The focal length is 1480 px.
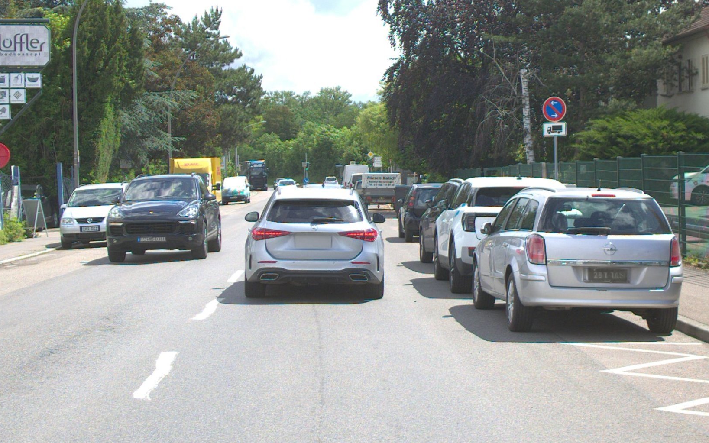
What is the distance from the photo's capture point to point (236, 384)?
37.2 ft

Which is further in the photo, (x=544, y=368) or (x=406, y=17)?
(x=406, y=17)

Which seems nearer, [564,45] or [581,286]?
[581,286]

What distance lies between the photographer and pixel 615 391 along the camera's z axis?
440 inches

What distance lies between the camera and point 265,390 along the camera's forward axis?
10965 millimetres

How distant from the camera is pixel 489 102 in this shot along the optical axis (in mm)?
69401

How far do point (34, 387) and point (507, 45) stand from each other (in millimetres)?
54459

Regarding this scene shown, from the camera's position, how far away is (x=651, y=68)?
2378 inches

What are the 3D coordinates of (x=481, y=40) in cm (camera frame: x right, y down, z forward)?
(545, -770, 6365)

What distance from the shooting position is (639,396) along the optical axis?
10.9m

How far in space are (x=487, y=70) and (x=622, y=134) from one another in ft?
41.6

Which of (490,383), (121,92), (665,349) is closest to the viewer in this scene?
(490,383)

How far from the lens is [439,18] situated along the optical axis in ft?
216

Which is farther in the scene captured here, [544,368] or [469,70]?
[469,70]

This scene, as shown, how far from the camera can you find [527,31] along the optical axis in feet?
215

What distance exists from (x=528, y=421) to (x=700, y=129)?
155 feet

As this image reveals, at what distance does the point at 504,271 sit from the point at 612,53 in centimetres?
4503

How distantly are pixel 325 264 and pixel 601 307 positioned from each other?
14.7 feet

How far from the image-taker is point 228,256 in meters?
29.5

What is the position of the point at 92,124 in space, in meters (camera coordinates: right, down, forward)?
(-9.79, -3.61, 55.34)

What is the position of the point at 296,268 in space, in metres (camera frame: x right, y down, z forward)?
(-0.71, 0.57, 17.97)

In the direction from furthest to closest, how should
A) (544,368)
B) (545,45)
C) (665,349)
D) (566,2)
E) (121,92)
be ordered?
(545,45), (566,2), (121,92), (665,349), (544,368)

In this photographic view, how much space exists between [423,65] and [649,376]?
192 ft
